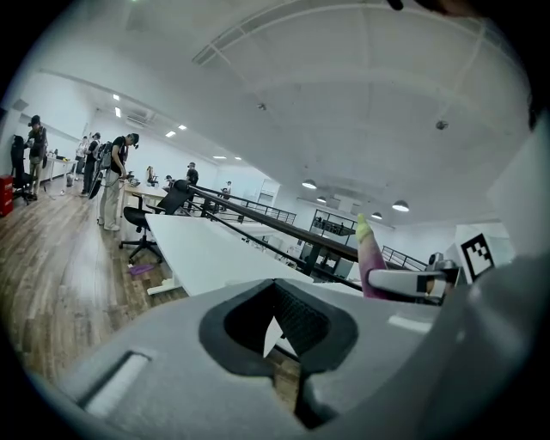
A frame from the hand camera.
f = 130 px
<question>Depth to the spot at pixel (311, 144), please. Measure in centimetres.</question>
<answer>It's about 405.5 centimetres away.</answer>
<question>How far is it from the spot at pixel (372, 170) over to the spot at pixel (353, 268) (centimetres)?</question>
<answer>About 681.5 centimetres.</answer>
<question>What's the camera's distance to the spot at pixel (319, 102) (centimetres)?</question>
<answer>The camera is 225.2 centimetres from the spot at pixel (319, 102).</answer>
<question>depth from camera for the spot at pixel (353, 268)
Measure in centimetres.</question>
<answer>About 791.4 centimetres from the camera.</answer>
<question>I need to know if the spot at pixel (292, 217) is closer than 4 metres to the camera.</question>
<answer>no</answer>
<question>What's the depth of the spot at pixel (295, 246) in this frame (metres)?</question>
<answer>The depth is 9.531 metres.</answer>
